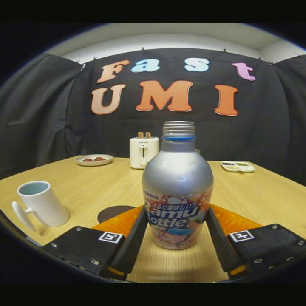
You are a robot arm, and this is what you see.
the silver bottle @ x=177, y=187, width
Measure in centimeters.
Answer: Roughly 6.3 centimeters
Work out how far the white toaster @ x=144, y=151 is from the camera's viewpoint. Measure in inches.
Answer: Roughly 24.5 inches
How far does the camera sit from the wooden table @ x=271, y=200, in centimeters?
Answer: Roughly 29.4 centimeters
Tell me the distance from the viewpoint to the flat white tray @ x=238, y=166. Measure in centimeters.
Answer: Roughly 62.4 centimeters
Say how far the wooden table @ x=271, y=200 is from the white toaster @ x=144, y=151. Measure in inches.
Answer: Roughly 21.7 inches
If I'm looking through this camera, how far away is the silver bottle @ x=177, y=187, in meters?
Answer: Roughly 0.103 meters
